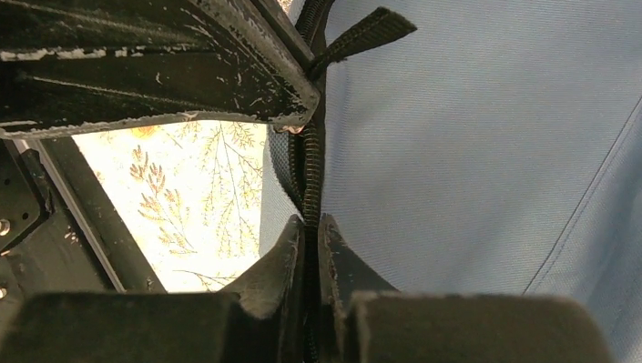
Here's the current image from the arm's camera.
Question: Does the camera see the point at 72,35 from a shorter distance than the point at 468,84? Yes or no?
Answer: Yes.

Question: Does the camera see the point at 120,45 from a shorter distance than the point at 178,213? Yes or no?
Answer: Yes.

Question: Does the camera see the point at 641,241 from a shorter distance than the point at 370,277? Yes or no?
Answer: No.

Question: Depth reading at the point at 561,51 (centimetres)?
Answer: About 22.8 cm.

